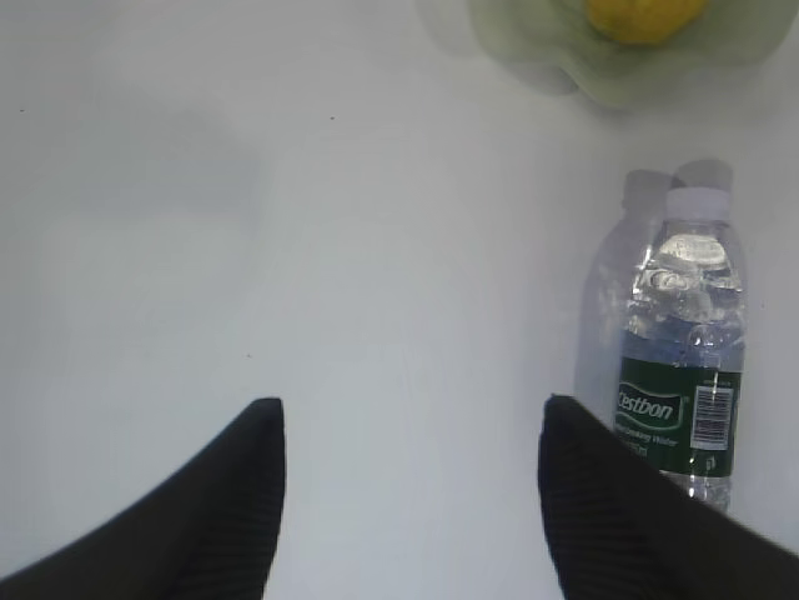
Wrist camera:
The horizontal and vertical correction to target the pale green plate at pixel column 737, row 31 is 19.4 cm right and 7.8 cm up.
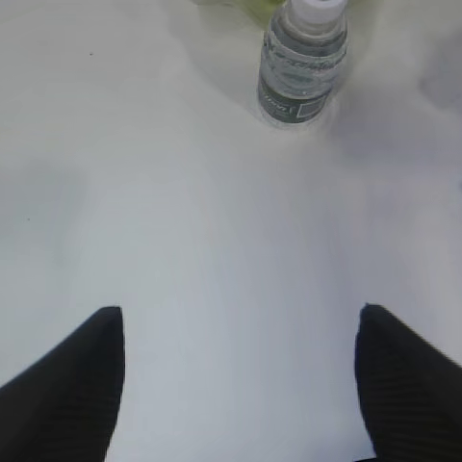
The horizontal and vertical correction to target the bottle at pixel column 305, row 38 is 4.2 cm right and 7.0 cm up.
